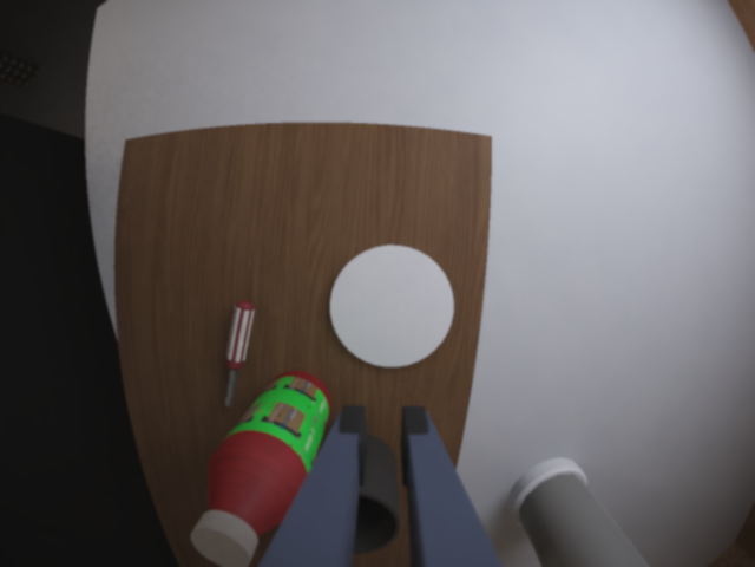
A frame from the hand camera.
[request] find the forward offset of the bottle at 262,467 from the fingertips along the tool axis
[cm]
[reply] 4.1 centimetres
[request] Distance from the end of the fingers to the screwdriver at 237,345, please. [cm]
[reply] 20.0 centimetres
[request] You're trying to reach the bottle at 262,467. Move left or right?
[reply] left
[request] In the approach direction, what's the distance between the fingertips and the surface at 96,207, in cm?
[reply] 17.7 centimetres
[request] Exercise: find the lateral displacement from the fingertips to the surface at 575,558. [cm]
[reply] 14.8 centimetres right
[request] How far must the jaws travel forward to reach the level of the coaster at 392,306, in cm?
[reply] 17.0 centimetres
